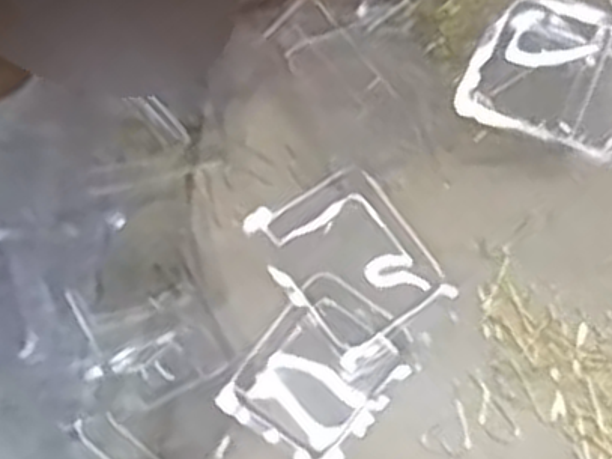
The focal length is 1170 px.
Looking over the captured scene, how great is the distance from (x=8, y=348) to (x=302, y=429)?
0.499ft

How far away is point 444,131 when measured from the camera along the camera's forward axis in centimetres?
62.1

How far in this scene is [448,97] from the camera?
620mm

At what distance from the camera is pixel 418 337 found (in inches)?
22.79

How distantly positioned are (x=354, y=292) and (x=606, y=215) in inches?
5.62

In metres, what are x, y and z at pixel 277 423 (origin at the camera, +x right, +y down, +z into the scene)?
(-0.014, 0.094, 0.562)

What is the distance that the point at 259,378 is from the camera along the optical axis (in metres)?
0.57

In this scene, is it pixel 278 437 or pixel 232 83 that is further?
pixel 232 83

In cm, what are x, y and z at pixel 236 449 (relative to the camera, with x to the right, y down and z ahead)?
(-3.4, 10.7, 56.6)

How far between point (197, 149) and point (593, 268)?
0.709ft

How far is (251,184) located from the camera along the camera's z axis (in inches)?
24.56

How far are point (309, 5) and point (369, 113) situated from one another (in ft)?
0.22

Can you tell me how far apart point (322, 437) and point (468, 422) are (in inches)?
2.84

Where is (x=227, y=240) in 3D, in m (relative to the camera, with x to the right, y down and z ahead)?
(-0.039, 0.005, 0.592)

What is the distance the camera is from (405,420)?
1.868 ft

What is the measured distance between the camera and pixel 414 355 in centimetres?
57.7

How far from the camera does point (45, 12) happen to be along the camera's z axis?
2.098 feet

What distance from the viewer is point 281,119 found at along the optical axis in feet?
2.07

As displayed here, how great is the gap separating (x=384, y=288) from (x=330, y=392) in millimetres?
58
